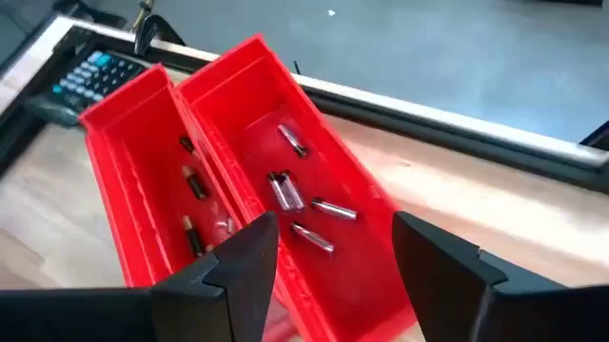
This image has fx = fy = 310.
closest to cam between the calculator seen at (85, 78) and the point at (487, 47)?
The calculator seen at (85, 78)
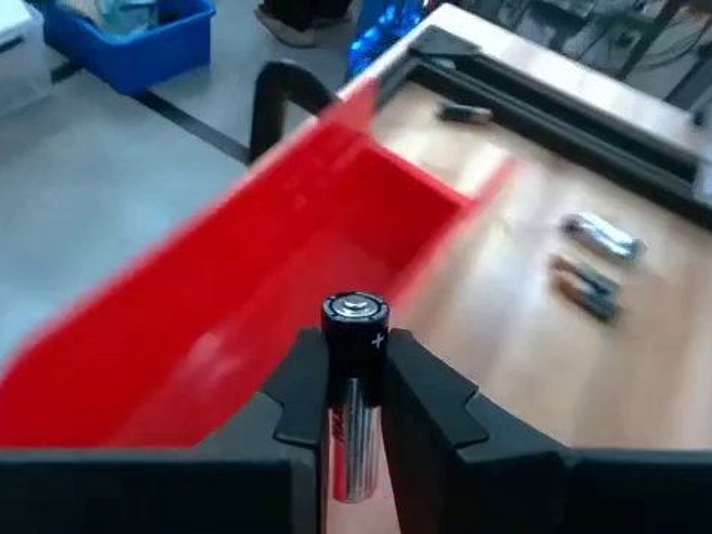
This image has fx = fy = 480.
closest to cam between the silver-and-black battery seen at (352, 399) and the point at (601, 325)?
The silver-and-black battery seen at (352, 399)
